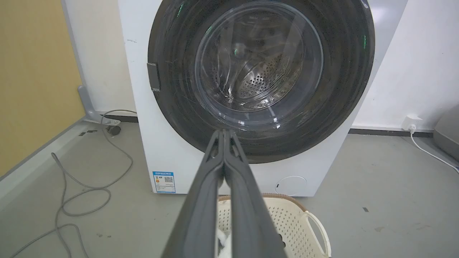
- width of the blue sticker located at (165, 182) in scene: 0.069 metres
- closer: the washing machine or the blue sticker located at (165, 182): the washing machine
